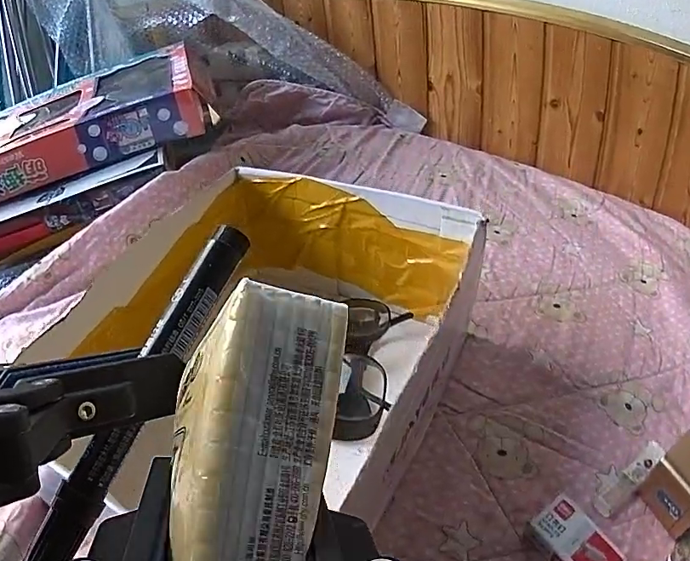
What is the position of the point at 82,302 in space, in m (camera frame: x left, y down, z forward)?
(0.175, 0.013, 0.320)

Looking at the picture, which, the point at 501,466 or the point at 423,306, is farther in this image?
the point at 423,306

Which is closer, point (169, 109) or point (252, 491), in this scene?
point (252, 491)

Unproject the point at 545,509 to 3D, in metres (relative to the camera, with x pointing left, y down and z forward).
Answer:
(-0.139, 0.143, 0.305)

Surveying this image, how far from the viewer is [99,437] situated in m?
0.138

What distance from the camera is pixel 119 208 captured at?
542 millimetres

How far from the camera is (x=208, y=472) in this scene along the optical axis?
8.1cm

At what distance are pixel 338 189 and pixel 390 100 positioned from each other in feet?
1.441

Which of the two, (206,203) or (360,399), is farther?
(206,203)

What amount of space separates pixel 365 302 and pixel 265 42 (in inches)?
20.01

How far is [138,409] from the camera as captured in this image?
0.135 meters

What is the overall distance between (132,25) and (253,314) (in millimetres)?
920

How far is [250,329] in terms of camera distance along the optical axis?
0.311 feet

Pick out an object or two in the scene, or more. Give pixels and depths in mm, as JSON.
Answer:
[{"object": "yellow tissue pack", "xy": [261, 442], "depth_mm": 87}, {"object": "small red-and-white box", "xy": [576, 548], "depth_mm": 279}]

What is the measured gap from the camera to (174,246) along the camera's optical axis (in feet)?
1.325

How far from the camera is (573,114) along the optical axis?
0.636m

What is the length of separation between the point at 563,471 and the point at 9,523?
1.334 ft

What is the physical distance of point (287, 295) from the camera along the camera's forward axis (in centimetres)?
10.1
